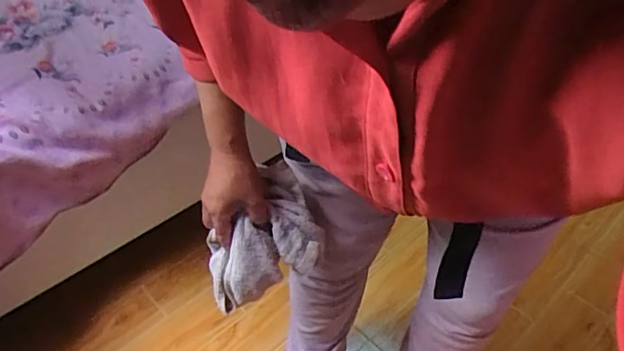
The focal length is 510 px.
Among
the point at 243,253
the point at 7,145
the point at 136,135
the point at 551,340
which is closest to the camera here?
the point at 243,253

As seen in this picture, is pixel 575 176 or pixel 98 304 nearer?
pixel 575 176

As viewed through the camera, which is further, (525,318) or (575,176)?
(525,318)

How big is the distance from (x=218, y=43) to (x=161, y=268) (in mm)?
1065

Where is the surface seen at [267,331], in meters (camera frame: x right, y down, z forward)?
(-0.100, 0.346, 1.139)

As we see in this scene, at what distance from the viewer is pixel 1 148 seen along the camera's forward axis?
79.5cm

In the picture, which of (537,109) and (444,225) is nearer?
(537,109)

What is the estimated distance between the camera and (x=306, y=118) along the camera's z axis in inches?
12.17

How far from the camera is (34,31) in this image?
1062mm

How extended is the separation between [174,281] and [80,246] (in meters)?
0.27

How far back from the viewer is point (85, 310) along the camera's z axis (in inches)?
48.53

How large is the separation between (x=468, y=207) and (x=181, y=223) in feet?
3.73

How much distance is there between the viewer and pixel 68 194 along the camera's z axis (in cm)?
90.9

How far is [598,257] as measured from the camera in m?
1.29

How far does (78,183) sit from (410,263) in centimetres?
79.5

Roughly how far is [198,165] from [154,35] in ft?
1.20

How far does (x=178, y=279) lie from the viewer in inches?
49.09

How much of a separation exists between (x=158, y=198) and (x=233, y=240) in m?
0.66

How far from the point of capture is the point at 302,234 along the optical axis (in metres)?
0.65

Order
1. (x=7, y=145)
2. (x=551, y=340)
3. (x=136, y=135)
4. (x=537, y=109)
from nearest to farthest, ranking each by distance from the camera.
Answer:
(x=537, y=109), (x=7, y=145), (x=136, y=135), (x=551, y=340)

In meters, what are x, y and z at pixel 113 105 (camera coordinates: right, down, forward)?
(-0.356, -0.126, 0.923)

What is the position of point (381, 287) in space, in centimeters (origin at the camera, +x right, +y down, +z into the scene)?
(16.8, 26.9, 123.8)

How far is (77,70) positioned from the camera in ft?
3.13
